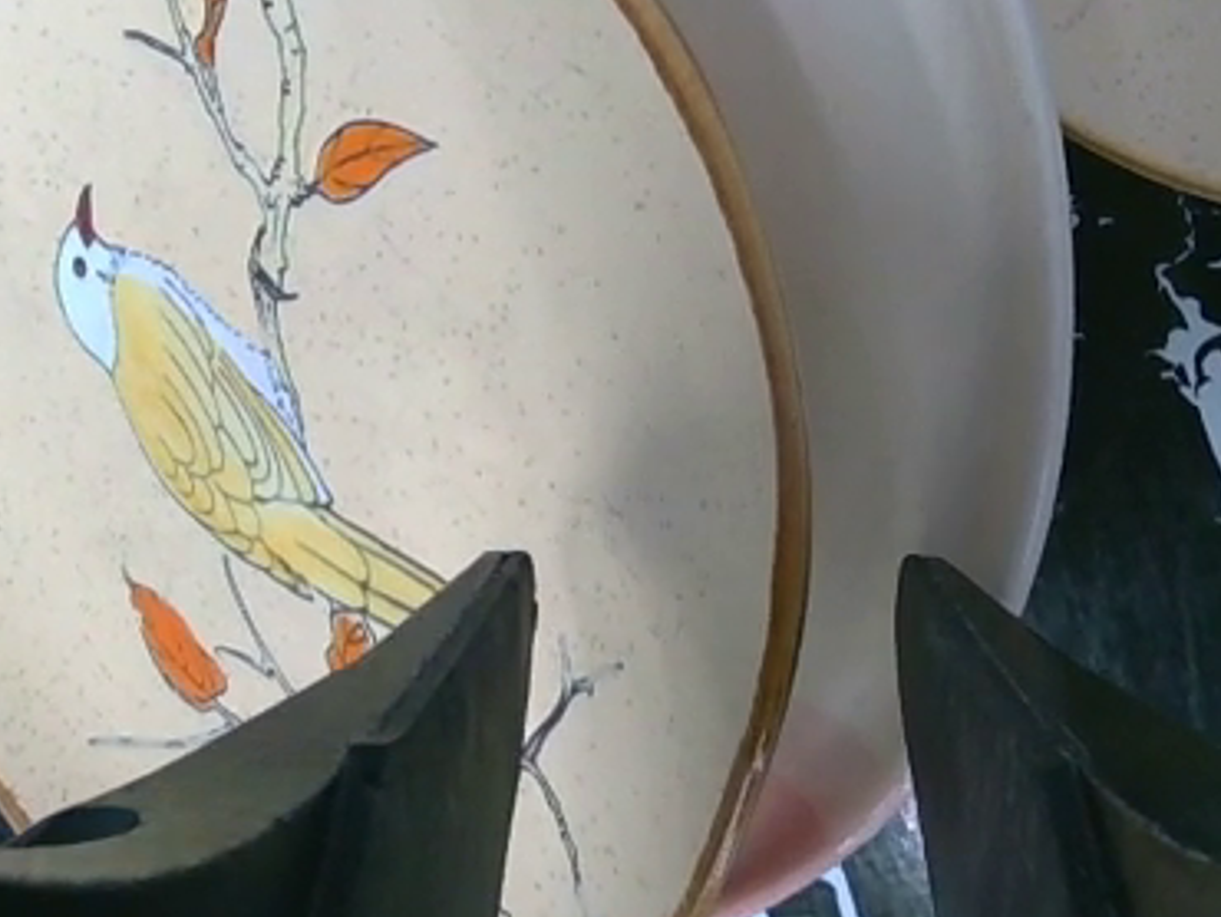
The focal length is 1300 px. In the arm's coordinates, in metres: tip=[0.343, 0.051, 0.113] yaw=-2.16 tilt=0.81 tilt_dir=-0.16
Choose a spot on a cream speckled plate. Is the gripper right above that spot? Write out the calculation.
Cream speckled plate: at (285, 249)
Spot straight below the gripper: (710, 588)
Offset right in the picture: about -0.070 m
Offset up in the picture: about 0.038 m
Picture right, in the arm's axes = (cos(yaw), sin(yaw)) = (cos(-2.16), sin(-2.16)) = (-0.556, -0.831)
Picture up, in the arm's axes = (-sin(yaw), cos(yaw)) = (0.831, -0.556)
Move = offset right * picture right + offset up * picture up = -0.070 * (-0.556, -0.831) + 0.038 * (0.831, -0.556) = (0.070, 0.037) m
Target = tip + move = (0.343, 0.051) + (0.070, 0.037) = (0.413, 0.088) m
Length of the move = sqrt(0.070^2 + 0.037^2) = 0.079 m
Lined up (within 0.02 m)? 0.079 >= 0.02, so no
